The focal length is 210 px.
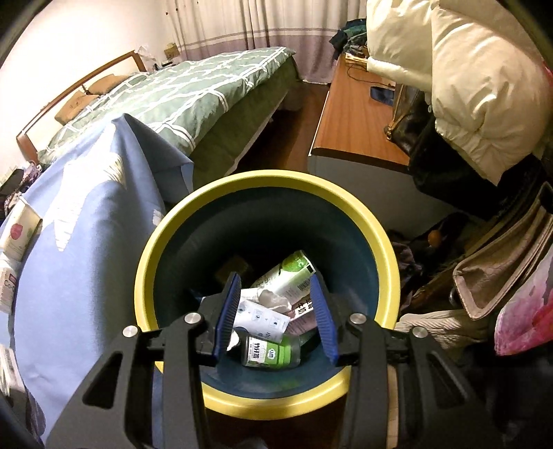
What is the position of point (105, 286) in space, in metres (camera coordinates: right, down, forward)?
(-0.136, 0.049, 0.126)

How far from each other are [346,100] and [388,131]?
0.874 ft

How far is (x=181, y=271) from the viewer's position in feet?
0.71

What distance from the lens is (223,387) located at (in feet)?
0.42

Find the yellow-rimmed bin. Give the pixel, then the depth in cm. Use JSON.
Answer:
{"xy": [386, 249], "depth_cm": 16.2}

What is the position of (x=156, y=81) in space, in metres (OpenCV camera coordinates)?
(-0.997, -1.223, 1.282)

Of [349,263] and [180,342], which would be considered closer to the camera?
[180,342]

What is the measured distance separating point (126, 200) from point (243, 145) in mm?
903

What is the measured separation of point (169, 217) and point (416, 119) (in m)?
0.51

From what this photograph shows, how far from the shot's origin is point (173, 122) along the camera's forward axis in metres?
0.61

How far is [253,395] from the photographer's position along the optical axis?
12.2 centimetres

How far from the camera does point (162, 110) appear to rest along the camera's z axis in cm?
71.9

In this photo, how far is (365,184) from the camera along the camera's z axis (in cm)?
47.7

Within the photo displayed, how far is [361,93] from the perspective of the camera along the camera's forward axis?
26.13 inches

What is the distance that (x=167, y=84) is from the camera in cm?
109.3

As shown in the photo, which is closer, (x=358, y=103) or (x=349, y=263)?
(x=349, y=263)

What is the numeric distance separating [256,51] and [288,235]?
194.0cm

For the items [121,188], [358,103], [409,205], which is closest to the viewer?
[121,188]
